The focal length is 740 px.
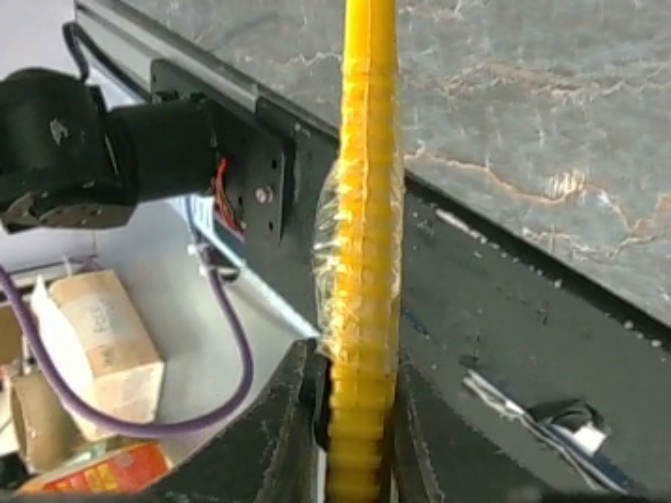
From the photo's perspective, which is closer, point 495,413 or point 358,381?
point 358,381

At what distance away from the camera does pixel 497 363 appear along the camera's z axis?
0.314 metres

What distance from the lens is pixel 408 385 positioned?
0.369 feet

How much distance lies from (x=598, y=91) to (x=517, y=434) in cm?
14.7

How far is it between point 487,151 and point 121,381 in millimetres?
487

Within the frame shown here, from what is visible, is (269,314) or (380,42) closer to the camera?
(380,42)

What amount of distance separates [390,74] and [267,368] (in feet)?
1.375

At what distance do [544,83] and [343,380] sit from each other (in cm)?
19.4

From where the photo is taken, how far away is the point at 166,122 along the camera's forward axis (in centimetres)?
45.4

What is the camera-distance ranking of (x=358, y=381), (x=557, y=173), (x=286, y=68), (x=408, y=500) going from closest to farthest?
(x=408, y=500) < (x=358, y=381) < (x=557, y=173) < (x=286, y=68)

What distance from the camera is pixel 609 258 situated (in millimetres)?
256

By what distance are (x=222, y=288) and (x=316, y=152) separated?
0.563ft

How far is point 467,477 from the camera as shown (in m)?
0.078

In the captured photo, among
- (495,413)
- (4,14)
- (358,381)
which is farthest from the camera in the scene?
(4,14)

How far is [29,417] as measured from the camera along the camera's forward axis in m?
0.749

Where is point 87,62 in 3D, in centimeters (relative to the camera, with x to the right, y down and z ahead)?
(-23.6, -18.0, 70.8)

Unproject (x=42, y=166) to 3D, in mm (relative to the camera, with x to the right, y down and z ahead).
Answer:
(-156, -46, 398)

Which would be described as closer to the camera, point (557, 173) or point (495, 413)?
point (557, 173)

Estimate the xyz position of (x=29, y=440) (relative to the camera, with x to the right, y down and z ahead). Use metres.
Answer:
(-0.309, 0.191, 0.751)

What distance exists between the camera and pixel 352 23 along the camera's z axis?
11.3 centimetres

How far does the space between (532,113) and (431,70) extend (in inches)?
2.31

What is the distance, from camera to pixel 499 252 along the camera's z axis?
0.986 ft

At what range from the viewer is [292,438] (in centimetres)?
9.3
